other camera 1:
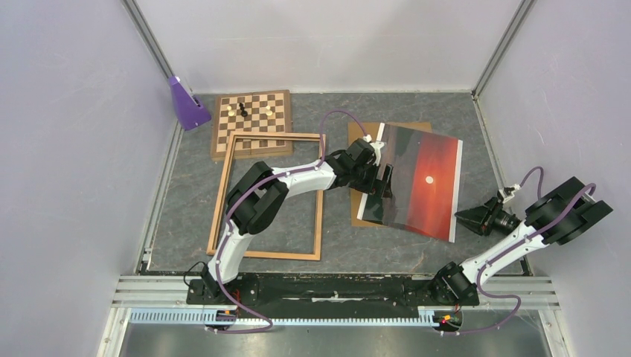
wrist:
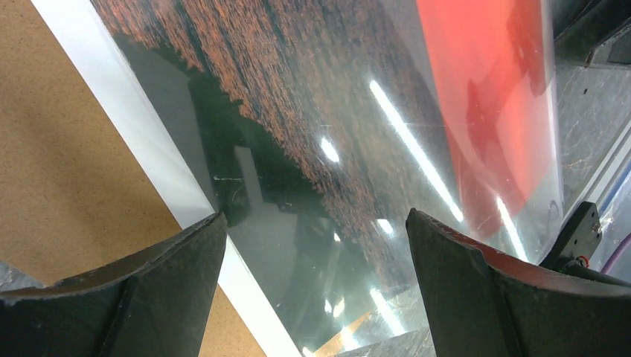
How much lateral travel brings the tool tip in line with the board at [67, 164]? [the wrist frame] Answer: Left: 9 cm.
